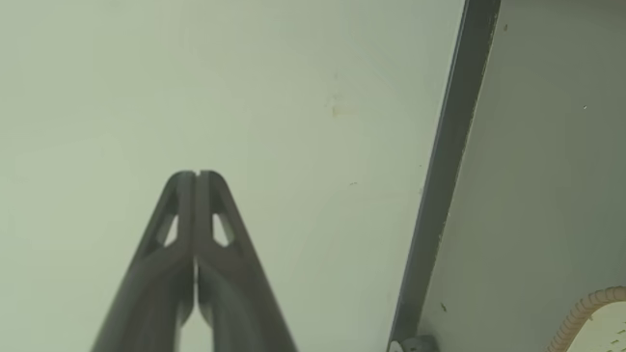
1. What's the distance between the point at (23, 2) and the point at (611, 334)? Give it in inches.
25 in
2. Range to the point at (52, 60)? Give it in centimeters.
49 cm
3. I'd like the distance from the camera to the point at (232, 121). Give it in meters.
0.61 m
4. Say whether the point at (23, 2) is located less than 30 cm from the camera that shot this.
no
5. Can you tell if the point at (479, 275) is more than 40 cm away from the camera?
yes
